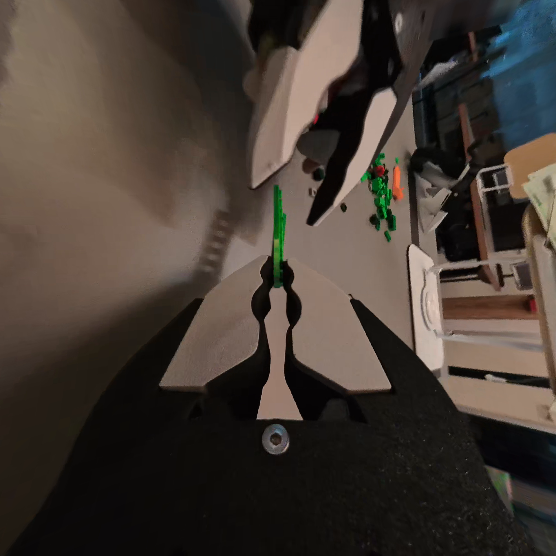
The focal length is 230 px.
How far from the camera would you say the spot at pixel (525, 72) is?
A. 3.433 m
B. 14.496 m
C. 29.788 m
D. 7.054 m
A
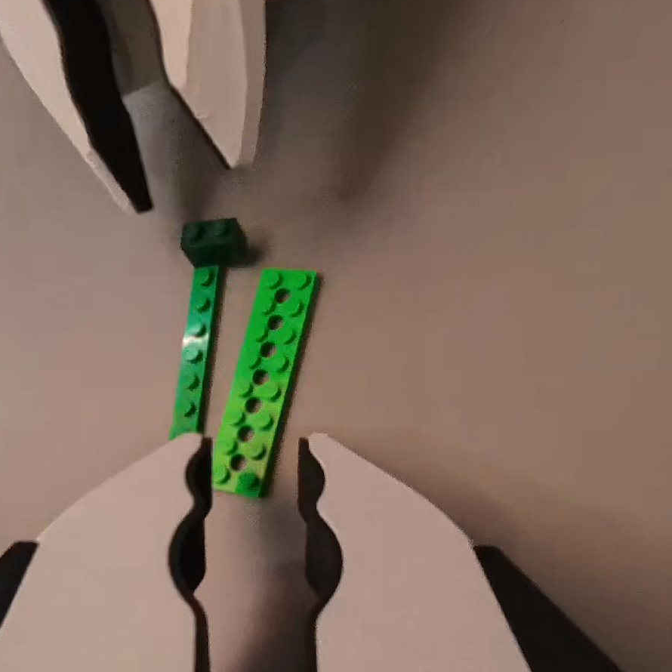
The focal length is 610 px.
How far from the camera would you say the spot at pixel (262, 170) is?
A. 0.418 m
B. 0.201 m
B
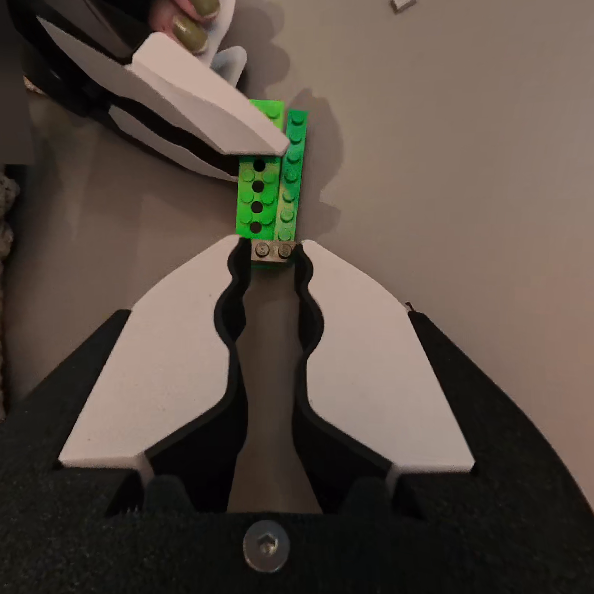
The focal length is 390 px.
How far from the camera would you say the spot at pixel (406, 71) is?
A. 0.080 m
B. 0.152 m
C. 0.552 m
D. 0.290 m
B
